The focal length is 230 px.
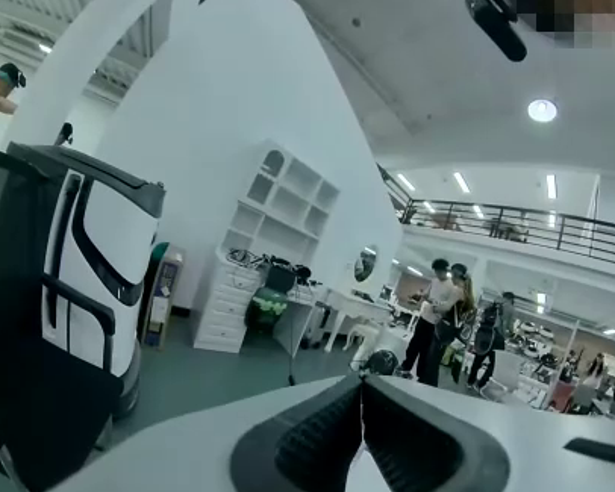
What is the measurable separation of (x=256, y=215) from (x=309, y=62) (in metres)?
1.818

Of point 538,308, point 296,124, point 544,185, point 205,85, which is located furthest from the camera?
point 544,185

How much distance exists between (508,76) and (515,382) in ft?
18.233

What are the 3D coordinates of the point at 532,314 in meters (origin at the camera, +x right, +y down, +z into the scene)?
(5.198, 1.555, 3.577)

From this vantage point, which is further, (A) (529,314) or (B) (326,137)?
(A) (529,314)

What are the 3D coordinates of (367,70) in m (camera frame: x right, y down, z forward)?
(1.317, -4.566, 4.993)

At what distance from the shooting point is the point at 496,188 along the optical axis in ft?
17.290

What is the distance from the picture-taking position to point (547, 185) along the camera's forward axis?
3.978 m

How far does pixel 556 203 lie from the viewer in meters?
4.141

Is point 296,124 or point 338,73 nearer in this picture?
point 296,124

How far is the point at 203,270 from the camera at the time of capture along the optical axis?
2.166 m

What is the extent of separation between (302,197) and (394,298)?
5439 millimetres

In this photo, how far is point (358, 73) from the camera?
508.8cm

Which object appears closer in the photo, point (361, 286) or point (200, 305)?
point (200, 305)

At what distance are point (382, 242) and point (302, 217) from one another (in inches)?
60.41

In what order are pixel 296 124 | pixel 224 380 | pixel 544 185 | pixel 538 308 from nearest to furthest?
pixel 224 380
pixel 296 124
pixel 538 308
pixel 544 185

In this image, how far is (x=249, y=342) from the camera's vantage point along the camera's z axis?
2.171m

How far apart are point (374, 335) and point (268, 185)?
7.723 feet

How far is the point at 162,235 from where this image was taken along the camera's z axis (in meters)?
1.948

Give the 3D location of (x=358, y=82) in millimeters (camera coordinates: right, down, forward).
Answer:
(1161, -4411, 5349)

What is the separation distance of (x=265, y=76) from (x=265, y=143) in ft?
2.437

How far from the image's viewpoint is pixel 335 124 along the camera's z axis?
254.2cm

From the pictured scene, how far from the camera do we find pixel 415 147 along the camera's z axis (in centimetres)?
591.9
